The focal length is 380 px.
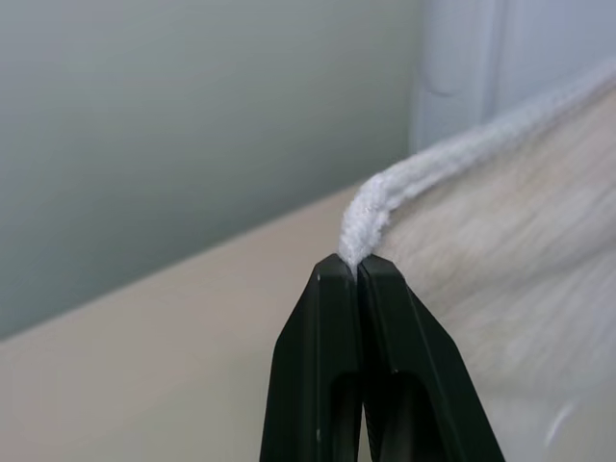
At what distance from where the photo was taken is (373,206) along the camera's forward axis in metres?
0.100

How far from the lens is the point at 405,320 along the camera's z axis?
0.222 feet

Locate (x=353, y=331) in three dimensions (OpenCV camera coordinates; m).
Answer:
(0.008, 0.017, 0.066)

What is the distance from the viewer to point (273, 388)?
62 mm

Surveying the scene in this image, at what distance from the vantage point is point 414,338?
2.55 inches

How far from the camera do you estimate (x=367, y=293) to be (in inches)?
2.98

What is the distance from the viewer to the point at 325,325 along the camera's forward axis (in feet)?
0.217

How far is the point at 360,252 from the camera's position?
0.295ft

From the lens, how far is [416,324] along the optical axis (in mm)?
67

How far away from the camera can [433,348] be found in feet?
0.212
